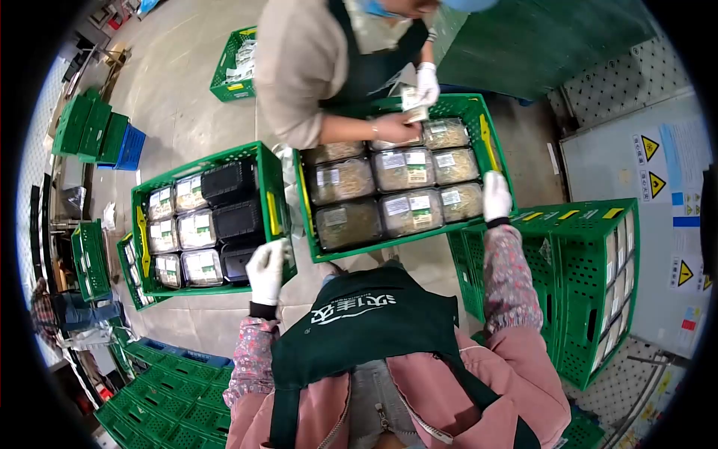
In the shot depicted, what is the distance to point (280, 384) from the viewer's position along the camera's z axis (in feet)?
0.69

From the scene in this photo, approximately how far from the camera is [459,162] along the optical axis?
73.9 centimetres

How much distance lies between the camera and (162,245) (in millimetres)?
590

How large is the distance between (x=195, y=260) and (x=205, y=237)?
0.309 feet

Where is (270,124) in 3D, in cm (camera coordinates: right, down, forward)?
(-20.6, -20.7, 42.7)

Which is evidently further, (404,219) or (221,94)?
(221,94)

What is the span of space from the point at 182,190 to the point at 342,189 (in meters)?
0.58

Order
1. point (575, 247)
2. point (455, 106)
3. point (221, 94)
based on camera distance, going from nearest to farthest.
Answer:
point (575, 247) < point (455, 106) < point (221, 94)

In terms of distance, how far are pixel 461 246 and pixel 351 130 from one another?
109.2 centimetres

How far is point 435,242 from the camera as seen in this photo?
142.4 centimetres

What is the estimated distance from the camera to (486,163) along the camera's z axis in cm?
69.9

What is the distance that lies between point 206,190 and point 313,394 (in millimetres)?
607

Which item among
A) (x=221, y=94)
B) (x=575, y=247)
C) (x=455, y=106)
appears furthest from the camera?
(x=221, y=94)

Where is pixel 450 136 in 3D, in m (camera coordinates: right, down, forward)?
(0.292, -0.301, 0.740)

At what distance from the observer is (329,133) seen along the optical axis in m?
0.45

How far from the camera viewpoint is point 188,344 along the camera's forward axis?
1.28 metres

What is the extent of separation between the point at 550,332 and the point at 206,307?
6.606 feet

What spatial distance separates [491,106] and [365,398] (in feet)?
6.54

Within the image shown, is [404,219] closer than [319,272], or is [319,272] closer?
[404,219]

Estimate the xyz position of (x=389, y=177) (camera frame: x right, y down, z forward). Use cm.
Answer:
(6.3, -12.7, 64.9)

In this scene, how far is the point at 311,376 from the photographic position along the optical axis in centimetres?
21.8

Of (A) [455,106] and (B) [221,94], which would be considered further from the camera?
(B) [221,94]

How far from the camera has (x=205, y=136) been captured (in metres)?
1.36
